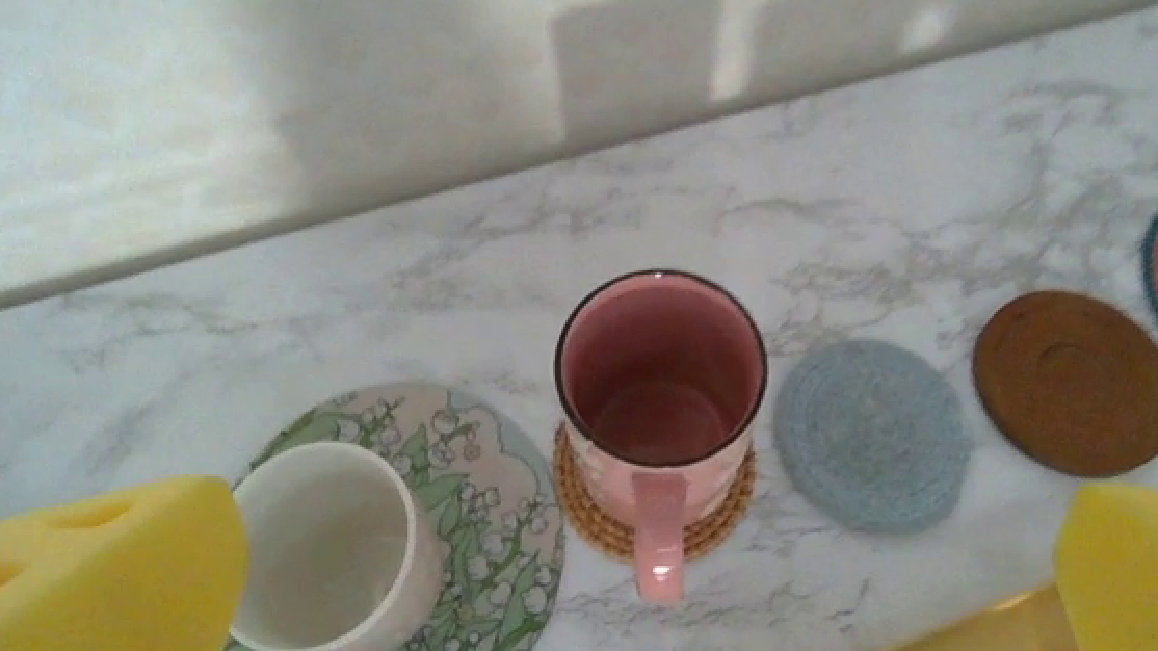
Question: The grey coaster at pixel (874,431) stays put; if you carried the pink cup at pixel (660,387) there, would you move it right or left across the image?
Answer: right

Question: is the floral coaster at pixel (489,473) left or right of the grey coaster at pixel (874,431) in this picture?
Answer: left

Question: The brown coaster at pixel (1075,379) stays where it is. Does the floral coaster at pixel (489,473) need to be moved left or right to reach it?
Answer: right

Question: Left or right: which way does the grey coaster at pixel (874,431) travel to reach the white cup at pixel (323,556) in this shot?
Answer: left

Question: Can you confirm whether the grey coaster at pixel (874,431) is narrower than 20 centimetres? (Y/N)
Answer: Y

